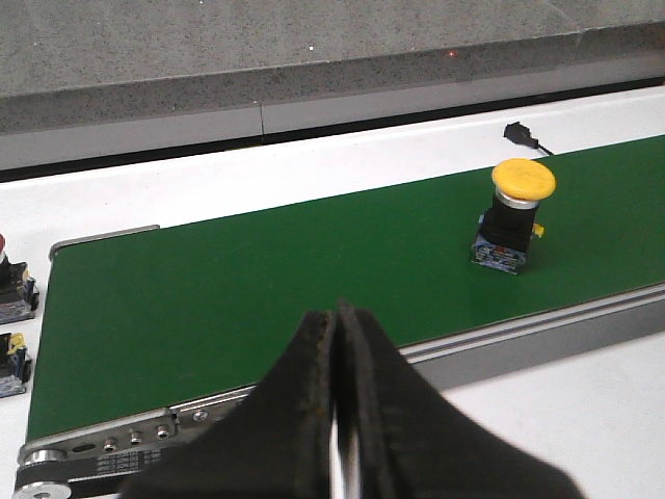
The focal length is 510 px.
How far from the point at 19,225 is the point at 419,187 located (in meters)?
0.379

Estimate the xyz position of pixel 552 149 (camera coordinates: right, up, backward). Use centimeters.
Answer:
(24.6, 8.7, -57.7)

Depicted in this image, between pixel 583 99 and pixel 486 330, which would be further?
pixel 583 99

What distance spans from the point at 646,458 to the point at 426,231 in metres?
0.206

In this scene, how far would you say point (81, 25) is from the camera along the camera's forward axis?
58.3cm

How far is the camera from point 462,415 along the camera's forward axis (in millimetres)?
74

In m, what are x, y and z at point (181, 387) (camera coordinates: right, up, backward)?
(-0.088, -0.093, -0.297)

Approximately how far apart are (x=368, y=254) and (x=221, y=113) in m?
0.272

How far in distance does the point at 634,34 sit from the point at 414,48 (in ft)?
0.915

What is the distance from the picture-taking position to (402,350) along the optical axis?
1.040 feet

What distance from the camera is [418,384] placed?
0.083 metres

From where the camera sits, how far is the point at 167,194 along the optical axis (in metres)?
0.522

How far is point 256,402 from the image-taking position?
0.252ft

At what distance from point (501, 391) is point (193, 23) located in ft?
1.652

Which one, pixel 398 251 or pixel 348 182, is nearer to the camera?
pixel 398 251

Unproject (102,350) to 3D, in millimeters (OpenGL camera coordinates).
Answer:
(-142, -76, -315)

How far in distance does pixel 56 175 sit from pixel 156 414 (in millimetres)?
363

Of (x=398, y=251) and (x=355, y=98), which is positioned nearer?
(x=398, y=251)

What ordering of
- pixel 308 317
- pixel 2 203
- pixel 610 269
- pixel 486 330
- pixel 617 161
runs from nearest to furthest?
pixel 308 317, pixel 486 330, pixel 610 269, pixel 617 161, pixel 2 203

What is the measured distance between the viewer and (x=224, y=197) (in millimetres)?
521

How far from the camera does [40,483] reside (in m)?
0.259

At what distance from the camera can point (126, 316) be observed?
334mm

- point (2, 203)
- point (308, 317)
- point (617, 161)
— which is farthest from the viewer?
point (2, 203)
